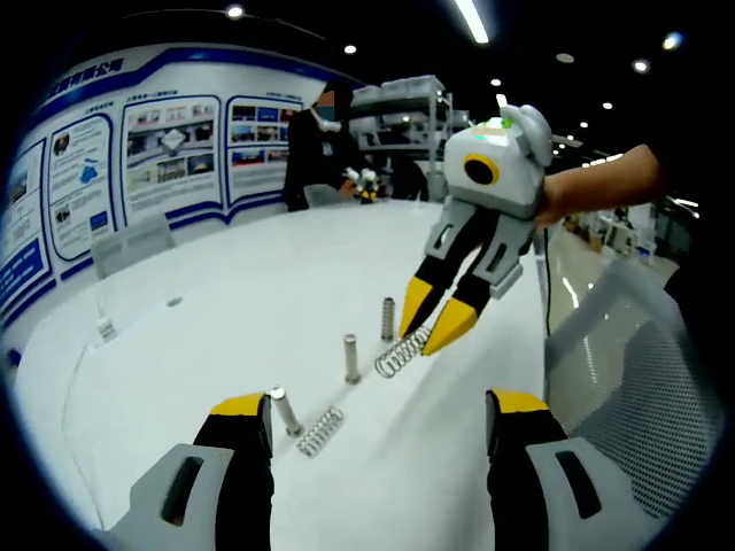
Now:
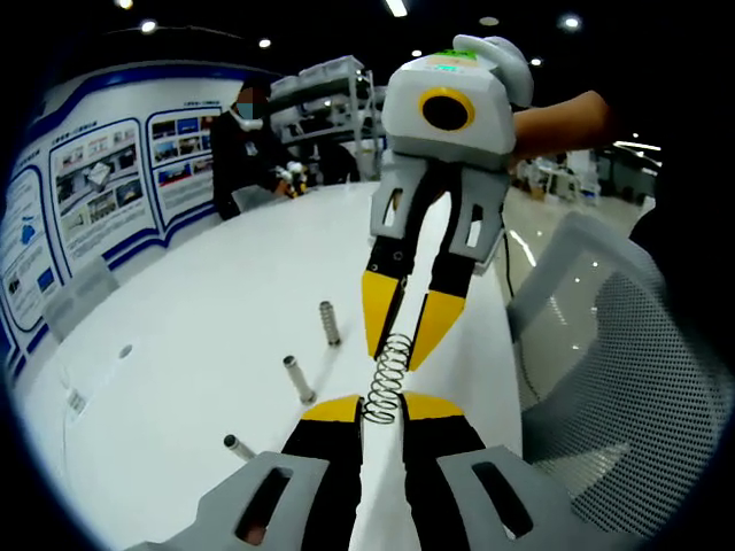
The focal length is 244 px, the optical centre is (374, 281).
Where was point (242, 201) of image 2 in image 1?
[310, 196]
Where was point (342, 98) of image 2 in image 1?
[421, 116]
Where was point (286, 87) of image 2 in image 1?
[368, 96]
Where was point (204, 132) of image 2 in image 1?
[283, 124]
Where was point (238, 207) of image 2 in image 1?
[307, 201]
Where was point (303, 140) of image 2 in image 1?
[379, 151]
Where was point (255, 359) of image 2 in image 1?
[308, 336]
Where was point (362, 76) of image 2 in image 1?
[442, 97]
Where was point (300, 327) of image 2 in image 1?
[356, 318]
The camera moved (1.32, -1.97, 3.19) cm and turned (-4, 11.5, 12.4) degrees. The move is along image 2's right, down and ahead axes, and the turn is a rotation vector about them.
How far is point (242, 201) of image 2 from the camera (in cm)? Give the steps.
Same point in image 1: (310, 196)
Lens distortion: too large to triangulate
Depth by eye ≈ 124.6 cm
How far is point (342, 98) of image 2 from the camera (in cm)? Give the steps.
Same point in image 1: (421, 116)
Lens distortion: too large to triangulate
Depth by eye ≈ 234.6 cm
